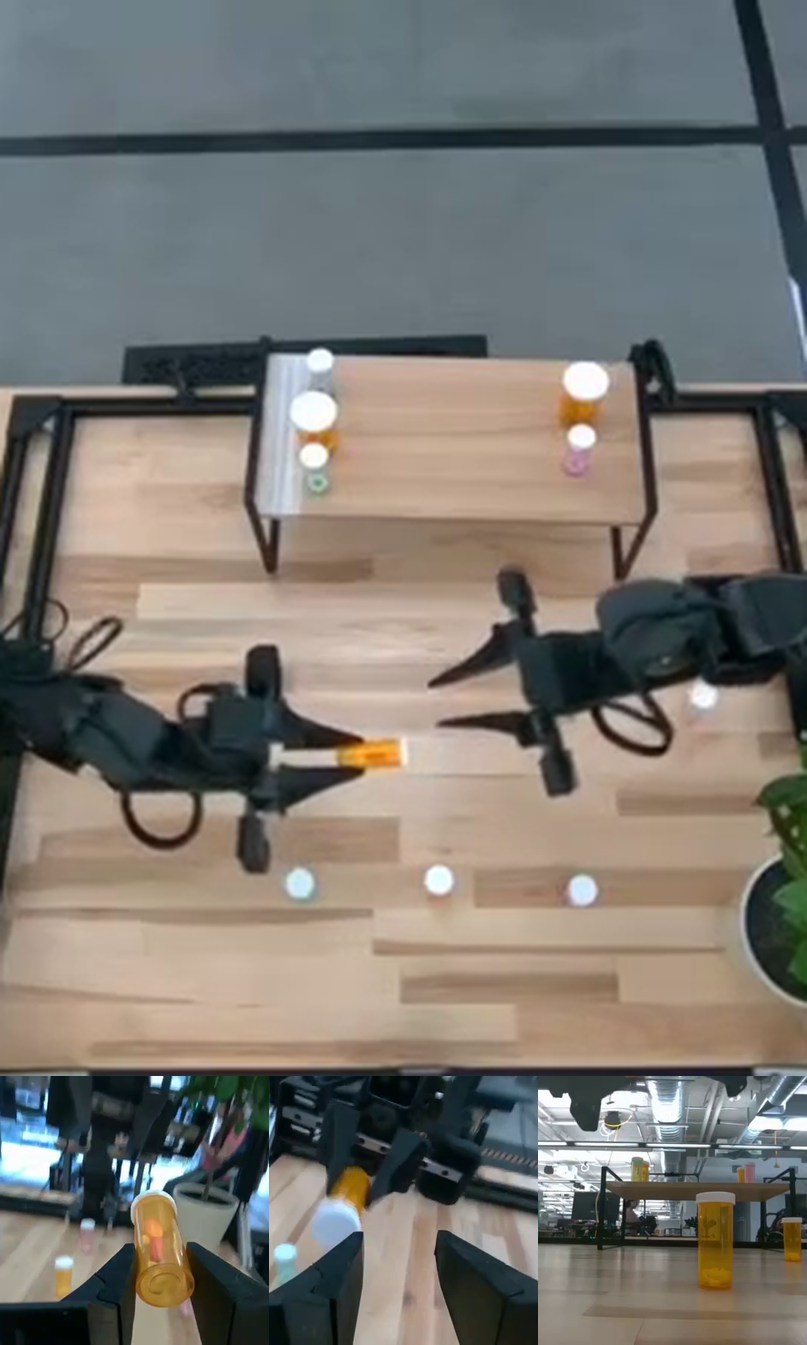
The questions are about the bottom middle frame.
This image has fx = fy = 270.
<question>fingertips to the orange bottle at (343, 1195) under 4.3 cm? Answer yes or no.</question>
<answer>no</answer>
